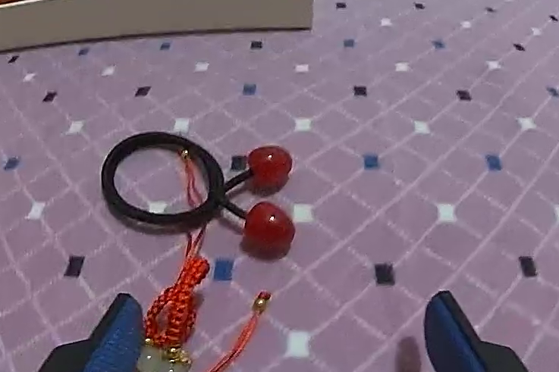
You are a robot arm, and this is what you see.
Estimate the camera-relative 3D coordinates of the red bead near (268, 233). Units: cm. Axes: x right, y down, z forward.
Answer: (-0.3, 1.7, 14.9)
